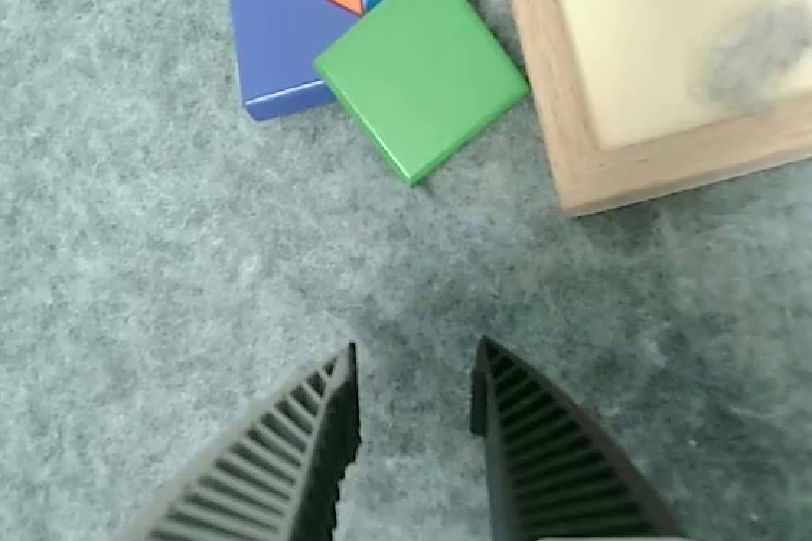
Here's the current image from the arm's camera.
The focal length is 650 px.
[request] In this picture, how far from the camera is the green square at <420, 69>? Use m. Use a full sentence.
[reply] Looking through the camera, the green square at <420, 69> is about 0.143 m away.
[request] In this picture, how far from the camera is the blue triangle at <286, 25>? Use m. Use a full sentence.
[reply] Looking through the camera, the blue triangle at <286, 25> is about 0.160 m away.
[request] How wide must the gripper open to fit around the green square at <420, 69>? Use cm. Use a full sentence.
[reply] The real width of the green square at <420, 69> is roughly 3.4 cm.
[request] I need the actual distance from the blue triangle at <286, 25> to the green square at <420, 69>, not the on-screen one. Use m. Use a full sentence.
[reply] The green square at <420, 69> lies at a distance from the blue triangle at <286, 25> of about 0.041 m.
